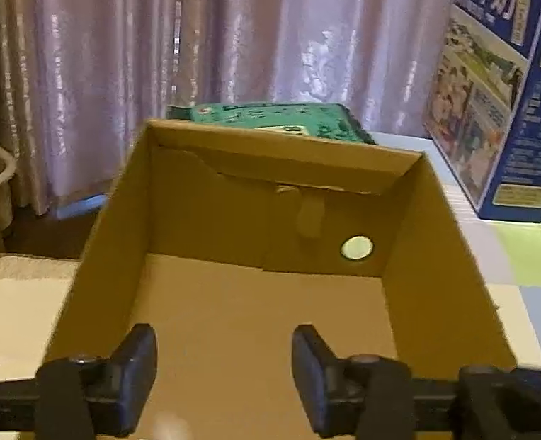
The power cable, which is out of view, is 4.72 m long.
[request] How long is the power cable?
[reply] The power cable is 4.72 m long.
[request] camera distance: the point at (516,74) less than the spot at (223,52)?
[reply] yes
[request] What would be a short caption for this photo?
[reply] Gripper reaching toward an open cardboard box
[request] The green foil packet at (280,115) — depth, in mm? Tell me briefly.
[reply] The depth is 559 millimetres.
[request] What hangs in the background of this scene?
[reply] Shiny, pale purple-grey curtains
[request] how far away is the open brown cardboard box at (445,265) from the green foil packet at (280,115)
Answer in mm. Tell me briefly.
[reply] That's roughly 300 millimetres.
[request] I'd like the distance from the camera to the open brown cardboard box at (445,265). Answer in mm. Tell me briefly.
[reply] 312 millimetres, roughly.
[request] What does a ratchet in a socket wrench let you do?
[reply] It lets you turn a fastener in one direction while swinging the handle back freely without removing the tool.
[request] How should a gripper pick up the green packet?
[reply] Grip it gently and avoid squeezing hard, so the packaging doesn't tear or burst.
